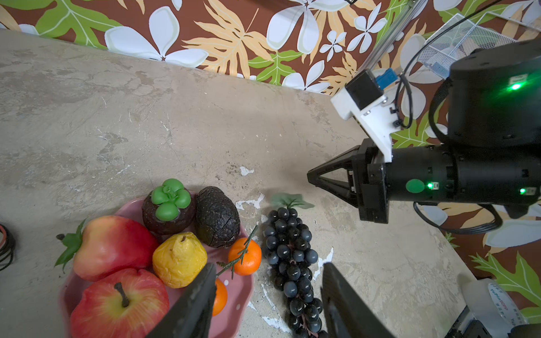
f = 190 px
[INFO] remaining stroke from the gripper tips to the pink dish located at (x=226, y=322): 0.061 meters
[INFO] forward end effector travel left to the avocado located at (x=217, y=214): 0.125 meters
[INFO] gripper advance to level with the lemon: 0.075 meters
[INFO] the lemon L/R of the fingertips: left
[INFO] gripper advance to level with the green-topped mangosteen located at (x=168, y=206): 0.112 meters
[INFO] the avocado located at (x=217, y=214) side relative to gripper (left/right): left
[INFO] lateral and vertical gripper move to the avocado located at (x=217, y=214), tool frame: left: 0.065 meters, then down: 0.068 meters
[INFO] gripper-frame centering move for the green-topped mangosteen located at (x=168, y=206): left: 0.115 meters, then down: 0.047 meters
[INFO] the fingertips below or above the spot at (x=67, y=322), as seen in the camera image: above
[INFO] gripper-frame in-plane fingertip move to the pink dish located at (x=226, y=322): left: 0.051 meters, then down: 0.168 meters
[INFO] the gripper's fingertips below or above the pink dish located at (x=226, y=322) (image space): above
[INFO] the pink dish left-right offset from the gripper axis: left: 0.051 meters
